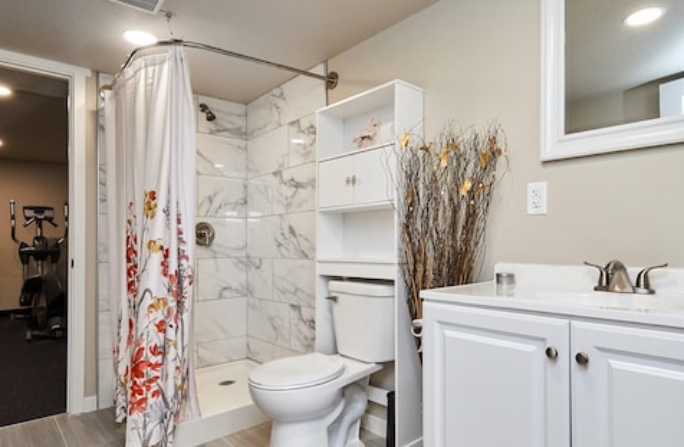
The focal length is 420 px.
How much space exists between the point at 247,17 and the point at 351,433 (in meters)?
2.21

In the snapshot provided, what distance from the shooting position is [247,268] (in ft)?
11.6

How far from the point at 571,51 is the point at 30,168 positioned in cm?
496

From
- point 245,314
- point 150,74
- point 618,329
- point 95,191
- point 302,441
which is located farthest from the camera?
point 245,314

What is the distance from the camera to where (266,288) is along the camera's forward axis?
328 cm

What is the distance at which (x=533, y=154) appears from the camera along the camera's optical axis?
1659 mm

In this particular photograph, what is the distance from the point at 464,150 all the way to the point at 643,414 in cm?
127

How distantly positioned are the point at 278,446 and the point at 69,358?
1.73 meters

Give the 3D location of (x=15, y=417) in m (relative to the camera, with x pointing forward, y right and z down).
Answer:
(2.65, -2.00, 1.20)

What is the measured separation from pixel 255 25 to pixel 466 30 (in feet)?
3.72

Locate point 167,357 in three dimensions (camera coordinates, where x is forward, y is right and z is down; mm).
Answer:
(2075, -848, 658)

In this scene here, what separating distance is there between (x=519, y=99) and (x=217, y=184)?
8.04 feet

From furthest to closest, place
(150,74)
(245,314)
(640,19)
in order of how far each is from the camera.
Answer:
1. (245,314)
2. (150,74)
3. (640,19)

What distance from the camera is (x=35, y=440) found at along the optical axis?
2337 millimetres

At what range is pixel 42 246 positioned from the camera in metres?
4.24

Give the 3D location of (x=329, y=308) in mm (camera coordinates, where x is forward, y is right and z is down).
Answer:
(2384, -64, 490)

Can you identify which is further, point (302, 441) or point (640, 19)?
point (302, 441)

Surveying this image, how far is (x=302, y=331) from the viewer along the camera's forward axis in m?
2.85

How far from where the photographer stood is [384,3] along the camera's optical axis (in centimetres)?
210

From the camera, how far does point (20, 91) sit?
327 cm

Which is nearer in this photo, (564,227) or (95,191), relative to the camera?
(564,227)

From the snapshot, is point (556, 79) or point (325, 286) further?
point (325, 286)

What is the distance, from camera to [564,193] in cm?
156
